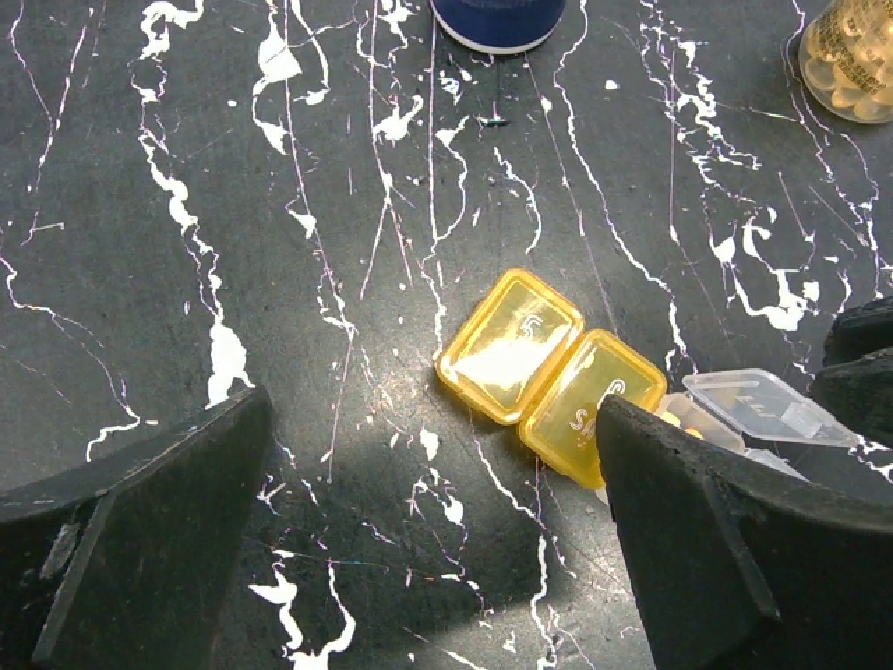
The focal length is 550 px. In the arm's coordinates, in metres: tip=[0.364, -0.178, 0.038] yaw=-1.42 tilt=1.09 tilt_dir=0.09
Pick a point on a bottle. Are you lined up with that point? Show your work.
Bottle: at (491, 27)
Going straight down, the gripper lands at: (423, 415)
Offset right in the image ≈ 0.021 m
Offset up in the image ≈ 0.130 m
Image right, in the arm's axes = (cos(yaw), sin(yaw)) = (cos(-1.42), sin(-1.42)) = (0.150, -0.989)
Image up, in the arm's axes = (-sin(yaw), cos(yaw)) = (0.989, 0.150)
Move = offset right × image right + offset up × image up = 0.021 × (0.150, -0.989) + 0.130 × (0.989, 0.150) = (0.132, -0.001) m
New position = tip + move = (0.364, -0.178) + (0.132, -0.001) = (0.496, -0.179) m
Distance to move = √(0.132² + (-0.001)²) = 0.132 m
Lined up (within 0.02 m)? 0.132 ≥ 0.02, so no
